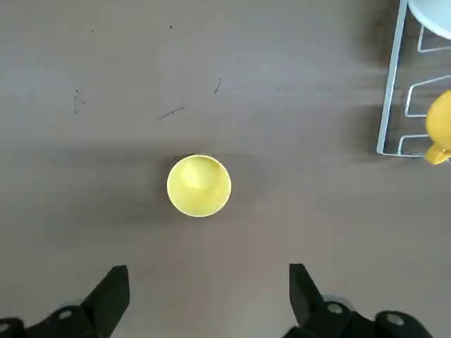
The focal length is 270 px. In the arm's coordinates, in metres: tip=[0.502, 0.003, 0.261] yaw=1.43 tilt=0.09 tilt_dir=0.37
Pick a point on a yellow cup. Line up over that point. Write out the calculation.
Yellow cup: at (199, 185)
Where the gripper would land: (213, 179)
Gap right in the image ~ -0.021 m
Gap up in the image ~ -0.010 m
Image right, in the arm's axes = (cos(yaw), sin(yaw)) = (cos(1.43), sin(1.43)) = (0.140, 0.990)
Image up, in the arm's axes = (-sin(yaw), cos(yaw)) = (-0.990, 0.140)
Move = gap right * image right + gap up * image up = -0.021 * (0.140, 0.990) + (-0.010) * (-0.990, 0.140) = (0.007, -0.022) m
New position = tip + move = (0.502, 0.003) + (0.007, -0.022) = (0.509, -0.019) m
Length of the move = sqrt(0.007**2 + (-0.022)**2) = 0.023 m
Already lined up (within 0.02 m)? 0.023 >= 0.02, so no
